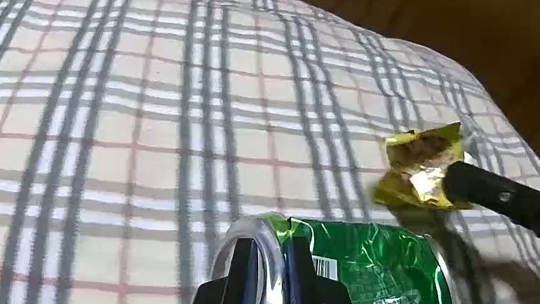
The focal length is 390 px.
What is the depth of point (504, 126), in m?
0.34
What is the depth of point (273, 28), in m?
0.30
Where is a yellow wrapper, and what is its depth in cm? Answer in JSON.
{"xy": [422, 157], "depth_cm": 21.2}
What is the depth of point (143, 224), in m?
0.17
